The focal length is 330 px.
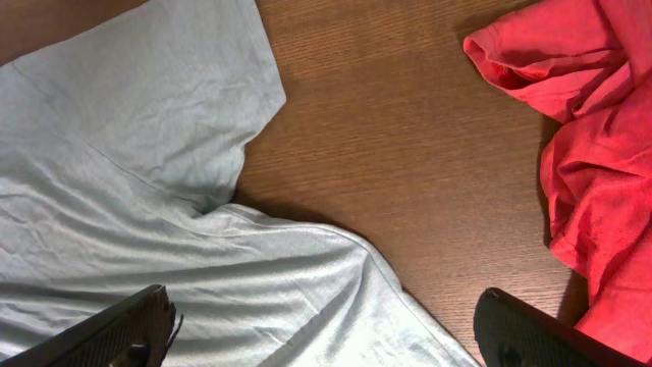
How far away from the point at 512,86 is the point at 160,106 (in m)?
0.29

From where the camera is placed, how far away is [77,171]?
318mm

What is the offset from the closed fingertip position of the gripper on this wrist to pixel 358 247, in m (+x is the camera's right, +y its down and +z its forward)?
(0.030, 0.020, 0.187)

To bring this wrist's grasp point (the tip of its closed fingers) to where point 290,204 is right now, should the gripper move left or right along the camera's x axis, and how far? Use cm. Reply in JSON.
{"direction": "left", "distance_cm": 2.8}

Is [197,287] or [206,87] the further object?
[197,287]

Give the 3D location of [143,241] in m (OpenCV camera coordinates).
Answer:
(-0.171, 0.056, 0.312)

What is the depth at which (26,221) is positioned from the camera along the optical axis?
0.33 m

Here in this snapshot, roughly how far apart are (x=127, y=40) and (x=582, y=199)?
1.278 feet

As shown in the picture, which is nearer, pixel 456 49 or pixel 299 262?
pixel 456 49

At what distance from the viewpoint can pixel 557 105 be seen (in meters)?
0.24

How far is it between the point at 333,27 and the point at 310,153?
0.340 feet

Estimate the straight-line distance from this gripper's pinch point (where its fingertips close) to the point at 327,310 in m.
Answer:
0.21

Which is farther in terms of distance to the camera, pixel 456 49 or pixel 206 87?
pixel 206 87

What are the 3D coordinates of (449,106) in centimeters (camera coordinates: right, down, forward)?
(10.0, -6.0, 25.9)

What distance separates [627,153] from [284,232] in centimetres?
25.5

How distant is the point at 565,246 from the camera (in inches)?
9.82

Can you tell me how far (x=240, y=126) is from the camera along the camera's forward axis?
0.29 meters

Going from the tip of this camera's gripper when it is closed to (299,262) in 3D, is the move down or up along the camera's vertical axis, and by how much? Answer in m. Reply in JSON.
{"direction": "down", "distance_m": 0.036}

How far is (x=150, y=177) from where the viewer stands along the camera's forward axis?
0.30 m

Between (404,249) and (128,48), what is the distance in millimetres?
303

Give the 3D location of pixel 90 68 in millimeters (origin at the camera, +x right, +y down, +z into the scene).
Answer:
(-217, -106, 305)

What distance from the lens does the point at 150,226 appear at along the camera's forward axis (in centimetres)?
30.9

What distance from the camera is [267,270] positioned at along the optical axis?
0.30 m

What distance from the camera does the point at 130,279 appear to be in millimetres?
321

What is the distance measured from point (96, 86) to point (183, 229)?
0.16 m
